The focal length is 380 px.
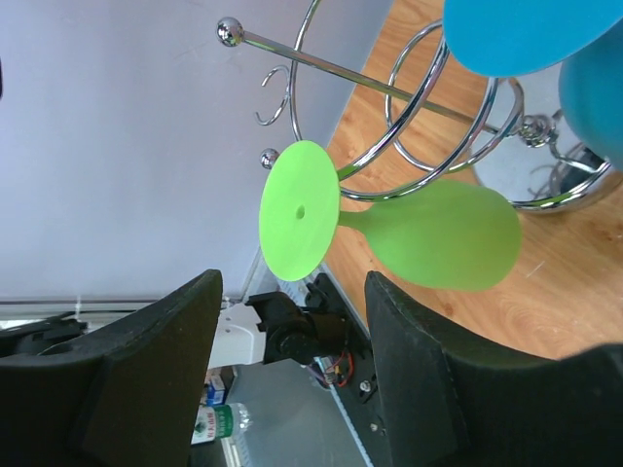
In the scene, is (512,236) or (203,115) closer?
(512,236)

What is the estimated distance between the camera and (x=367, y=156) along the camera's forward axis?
17.9cm

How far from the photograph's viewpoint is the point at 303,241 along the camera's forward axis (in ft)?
0.65

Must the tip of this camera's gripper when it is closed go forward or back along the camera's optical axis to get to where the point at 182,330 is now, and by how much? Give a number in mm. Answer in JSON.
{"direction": "back", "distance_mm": 48}

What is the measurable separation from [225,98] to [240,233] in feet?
0.93

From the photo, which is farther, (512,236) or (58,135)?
(58,135)

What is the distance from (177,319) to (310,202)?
0.11m

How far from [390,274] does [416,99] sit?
1.175ft

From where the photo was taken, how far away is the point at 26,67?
0.48 metres

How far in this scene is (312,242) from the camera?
0.19m

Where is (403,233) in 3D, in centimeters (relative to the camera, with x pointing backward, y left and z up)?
(-23.1, -5.8, -0.2)

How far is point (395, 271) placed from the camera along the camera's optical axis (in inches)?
10.33

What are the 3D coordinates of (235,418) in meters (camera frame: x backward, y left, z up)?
(-0.794, 0.155, -0.397)

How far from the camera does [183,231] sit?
0.72 m

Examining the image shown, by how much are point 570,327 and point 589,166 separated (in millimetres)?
135

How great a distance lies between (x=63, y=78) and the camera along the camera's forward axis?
49.8 cm

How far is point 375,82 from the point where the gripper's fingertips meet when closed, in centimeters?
14.9

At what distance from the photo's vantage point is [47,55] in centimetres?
47.7

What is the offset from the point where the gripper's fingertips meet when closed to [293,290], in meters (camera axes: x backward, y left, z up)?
(-0.548, 0.021, -0.090)

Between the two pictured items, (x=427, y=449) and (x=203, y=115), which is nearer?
(x=427, y=449)

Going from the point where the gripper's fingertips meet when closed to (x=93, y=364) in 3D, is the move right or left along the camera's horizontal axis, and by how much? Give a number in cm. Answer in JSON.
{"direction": "left", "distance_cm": 2.9}

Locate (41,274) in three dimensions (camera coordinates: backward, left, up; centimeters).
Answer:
(-65.8, 46.9, -7.7)

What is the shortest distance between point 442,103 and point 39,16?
495 mm

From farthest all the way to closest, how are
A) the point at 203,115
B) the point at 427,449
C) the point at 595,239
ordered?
the point at 203,115, the point at 595,239, the point at 427,449

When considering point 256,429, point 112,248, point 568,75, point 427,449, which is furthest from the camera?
point 256,429

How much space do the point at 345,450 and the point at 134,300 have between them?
0.50 metres

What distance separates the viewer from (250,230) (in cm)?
78.6
